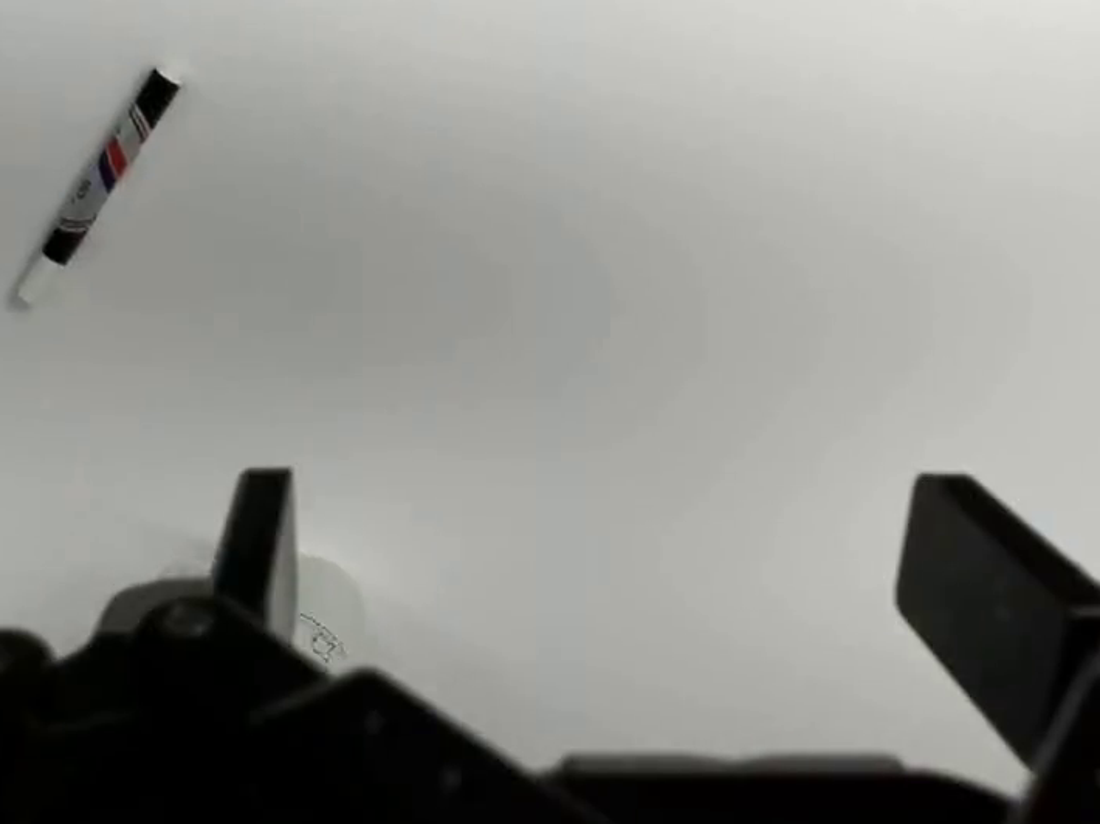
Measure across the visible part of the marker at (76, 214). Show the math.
Physical size: about 14.4 cm
Edges: (22, 301), (165, 76)
Apparent size = sqrt((165 - 22)^2 + (301 - 76)^2) = 267 px
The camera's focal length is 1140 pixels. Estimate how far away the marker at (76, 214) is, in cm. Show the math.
Depth = focal length * physical size / apparent size = 1140 * 14.4 / 267 = 61.5 cm
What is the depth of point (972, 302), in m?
0.554
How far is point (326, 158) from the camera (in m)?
0.571
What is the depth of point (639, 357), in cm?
58.1
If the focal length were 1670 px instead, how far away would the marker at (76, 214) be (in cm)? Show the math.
Depth = focal length * physical size / apparent size = 1670 * 14.4 / 267 = 90.1 cm
